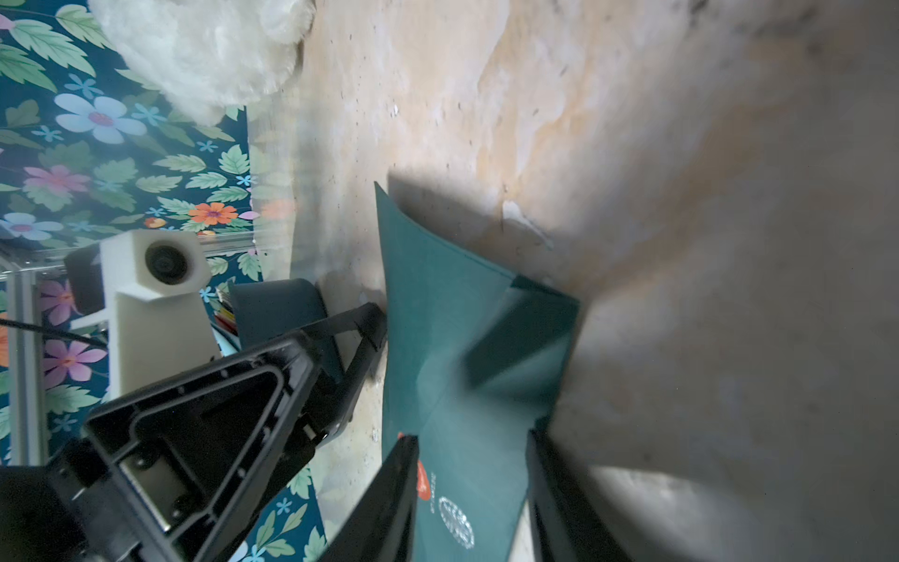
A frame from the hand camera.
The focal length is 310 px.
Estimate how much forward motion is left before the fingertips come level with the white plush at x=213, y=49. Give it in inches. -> 6.0
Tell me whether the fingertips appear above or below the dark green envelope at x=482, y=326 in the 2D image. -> below
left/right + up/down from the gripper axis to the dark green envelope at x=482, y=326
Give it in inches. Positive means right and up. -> (0.2, 1.2)
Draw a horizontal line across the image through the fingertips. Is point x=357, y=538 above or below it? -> below
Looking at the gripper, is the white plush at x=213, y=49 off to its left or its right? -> left
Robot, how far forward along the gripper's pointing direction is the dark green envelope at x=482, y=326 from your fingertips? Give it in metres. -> 0.019
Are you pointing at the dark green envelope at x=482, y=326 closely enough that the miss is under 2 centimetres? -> no
